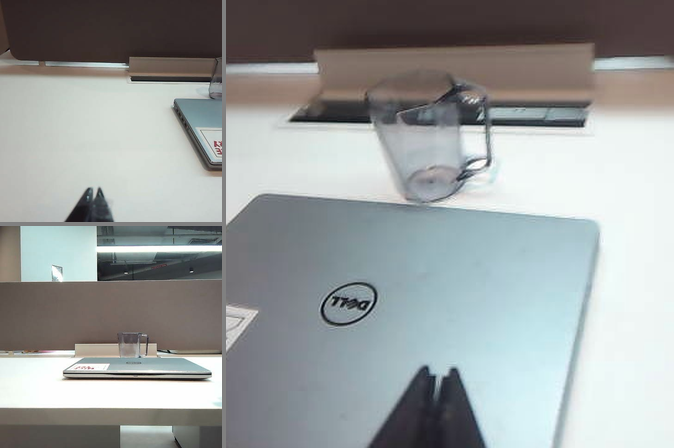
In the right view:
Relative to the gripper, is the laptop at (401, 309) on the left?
Yes
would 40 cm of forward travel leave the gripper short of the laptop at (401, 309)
No
